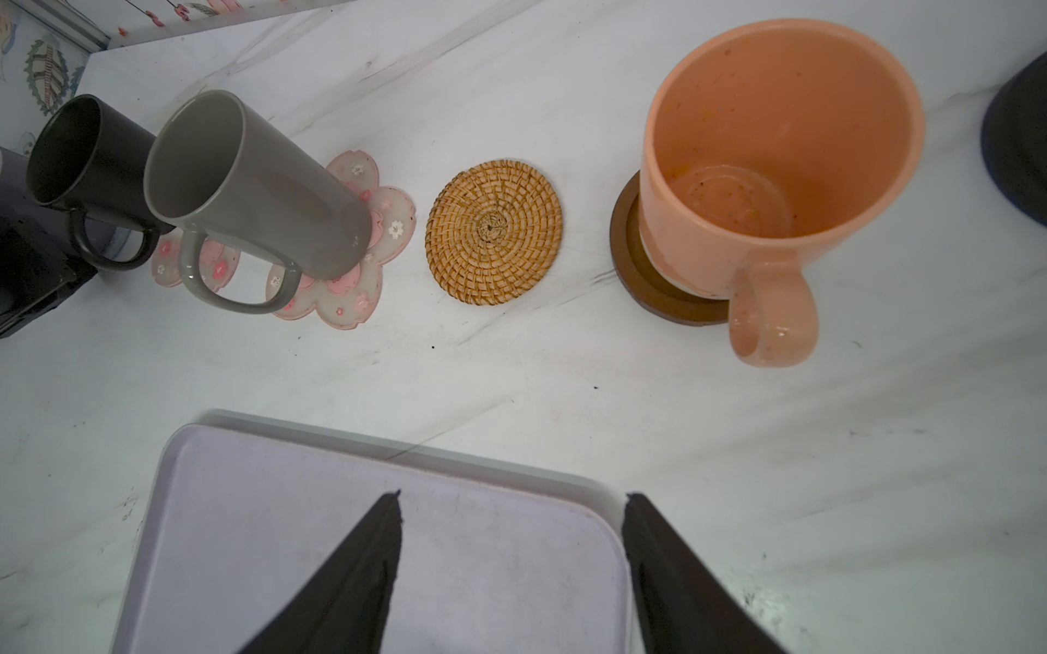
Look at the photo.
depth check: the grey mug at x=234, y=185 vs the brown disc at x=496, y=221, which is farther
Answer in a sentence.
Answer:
Comparing the grey mug at x=234, y=185 with the brown disc at x=496, y=221, the object at greater depth is the brown disc.
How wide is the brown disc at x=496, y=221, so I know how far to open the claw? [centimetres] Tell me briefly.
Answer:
The brown disc at x=496, y=221 measures 11 centimeters across.
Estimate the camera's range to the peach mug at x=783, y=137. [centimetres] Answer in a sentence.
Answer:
The distance between the lens and the peach mug at x=783, y=137 is 18 centimeters.
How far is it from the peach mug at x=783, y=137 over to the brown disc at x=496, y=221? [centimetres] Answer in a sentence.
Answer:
The estimated distance from the brown disc at x=496, y=221 to the peach mug at x=783, y=137 is 17 centimeters.
